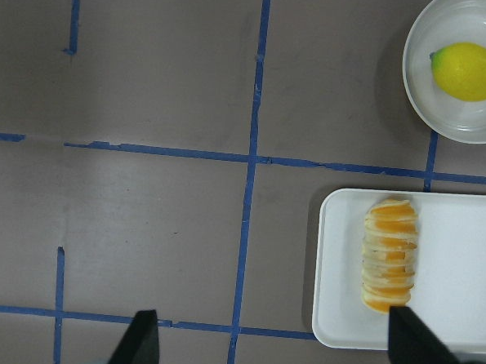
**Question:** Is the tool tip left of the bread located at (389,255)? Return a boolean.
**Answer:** True

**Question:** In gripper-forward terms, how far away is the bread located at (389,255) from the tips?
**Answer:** Around 309 mm to go.

